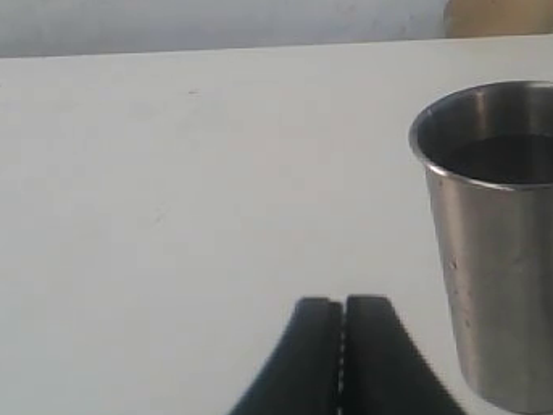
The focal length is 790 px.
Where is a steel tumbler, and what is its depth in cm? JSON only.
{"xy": [524, 246], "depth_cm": 29.3}
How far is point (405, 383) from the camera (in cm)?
8.9
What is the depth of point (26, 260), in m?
0.49
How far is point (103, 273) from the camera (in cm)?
47.1
